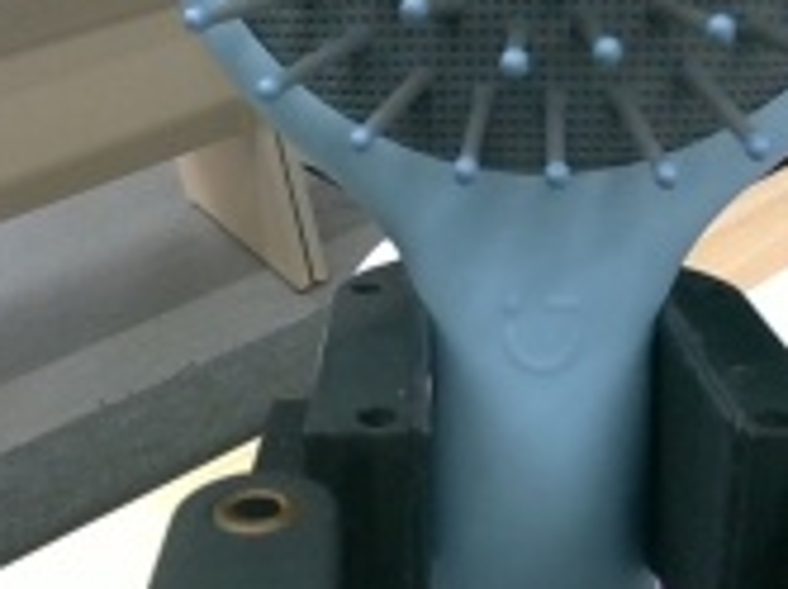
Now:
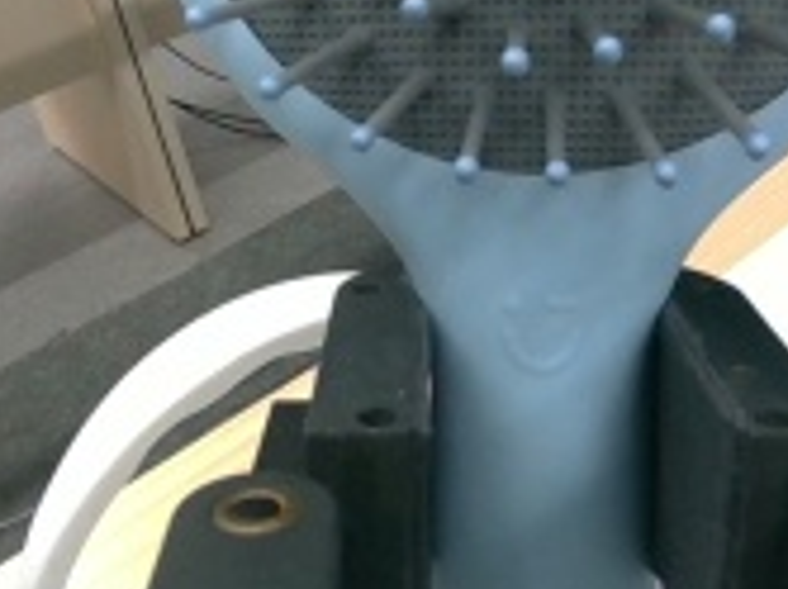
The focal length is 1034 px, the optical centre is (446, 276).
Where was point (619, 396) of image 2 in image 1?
moved
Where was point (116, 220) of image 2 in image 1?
[244, 269]
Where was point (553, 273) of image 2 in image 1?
moved
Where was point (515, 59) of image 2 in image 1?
moved
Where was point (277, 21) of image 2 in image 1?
on the gripper
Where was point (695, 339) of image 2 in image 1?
on the gripper
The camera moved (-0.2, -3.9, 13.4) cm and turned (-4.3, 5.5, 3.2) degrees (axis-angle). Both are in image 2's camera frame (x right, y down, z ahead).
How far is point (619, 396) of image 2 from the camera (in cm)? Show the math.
In image 1: it moved, so can't triangulate
Depth ≈ 9.3 cm
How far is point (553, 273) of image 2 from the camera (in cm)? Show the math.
In image 1: it moved, so can't triangulate
Depth ≈ 8.9 cm
